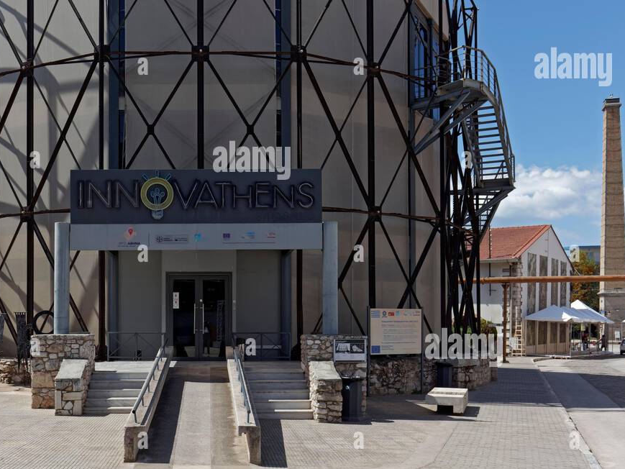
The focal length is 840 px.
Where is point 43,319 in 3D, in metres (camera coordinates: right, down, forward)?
(-8.67, 2.74, 26.78)

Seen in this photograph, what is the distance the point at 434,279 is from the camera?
31.7 m

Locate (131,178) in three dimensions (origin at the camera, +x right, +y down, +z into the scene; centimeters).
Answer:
(-491, -151, 2250)

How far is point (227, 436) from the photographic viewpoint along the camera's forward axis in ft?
54.7

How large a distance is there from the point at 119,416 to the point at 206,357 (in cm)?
661

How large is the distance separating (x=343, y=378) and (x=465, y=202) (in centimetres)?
1447

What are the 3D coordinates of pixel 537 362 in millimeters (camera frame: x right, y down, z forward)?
(12286, 6963, 47523)

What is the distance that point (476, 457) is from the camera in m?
15.5

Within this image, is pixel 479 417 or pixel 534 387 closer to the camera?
pixel 479 417

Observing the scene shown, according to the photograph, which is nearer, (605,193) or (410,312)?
(410,312)

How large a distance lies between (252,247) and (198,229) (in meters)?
1.53

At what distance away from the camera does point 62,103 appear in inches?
1066

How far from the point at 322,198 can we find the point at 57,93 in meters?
9.44

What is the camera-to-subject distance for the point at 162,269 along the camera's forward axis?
26219mm

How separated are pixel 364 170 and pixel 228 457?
15.1 m

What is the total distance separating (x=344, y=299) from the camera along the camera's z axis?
2734 centimetres

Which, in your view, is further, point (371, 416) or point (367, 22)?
point (367, 22)

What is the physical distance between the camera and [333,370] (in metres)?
20.4

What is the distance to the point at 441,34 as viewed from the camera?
30.1 metres

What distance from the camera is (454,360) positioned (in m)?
28.2

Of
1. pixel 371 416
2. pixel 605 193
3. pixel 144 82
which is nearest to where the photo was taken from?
pixel 371 416

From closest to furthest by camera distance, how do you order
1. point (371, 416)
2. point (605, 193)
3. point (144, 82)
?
point (371, 416)
point (144, 82)
point (605, 193)

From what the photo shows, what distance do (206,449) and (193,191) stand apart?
8.71 metres
